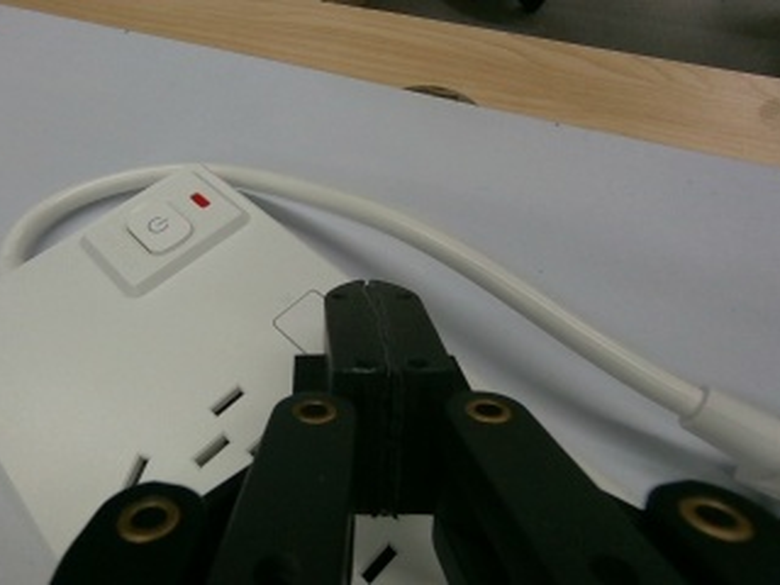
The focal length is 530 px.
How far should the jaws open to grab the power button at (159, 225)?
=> Approx. 1.2 cm.
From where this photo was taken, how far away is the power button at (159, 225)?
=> Approx. 14.1 cm.
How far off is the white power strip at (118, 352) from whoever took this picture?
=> Approx. 12.2 cm.
